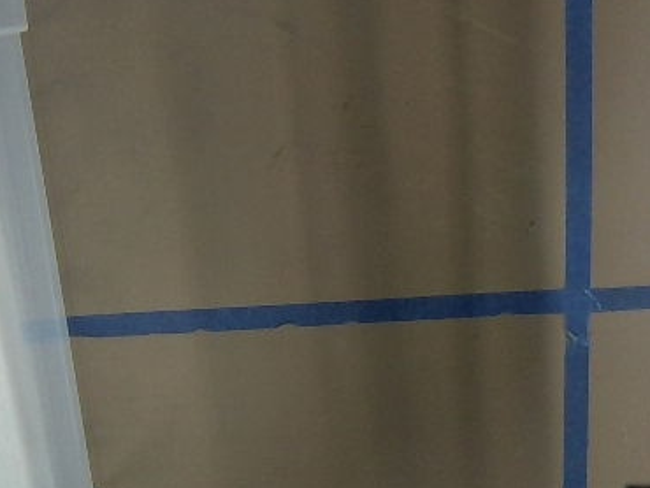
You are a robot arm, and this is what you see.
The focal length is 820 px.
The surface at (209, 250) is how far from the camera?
323 mm
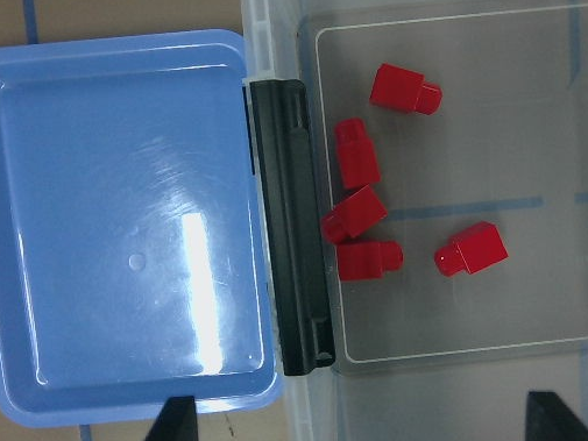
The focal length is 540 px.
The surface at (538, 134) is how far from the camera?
481 mm
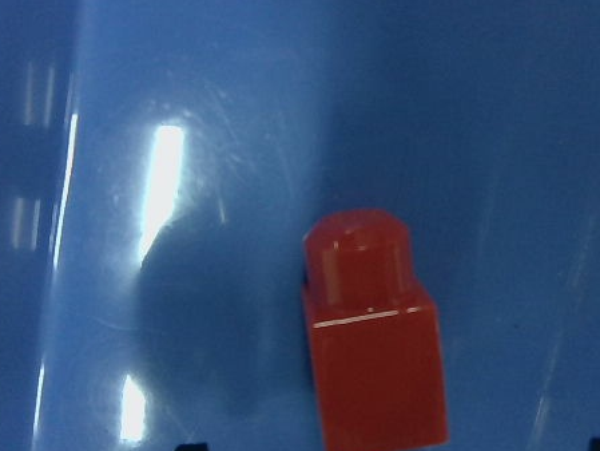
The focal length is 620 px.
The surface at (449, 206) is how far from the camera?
169 mm
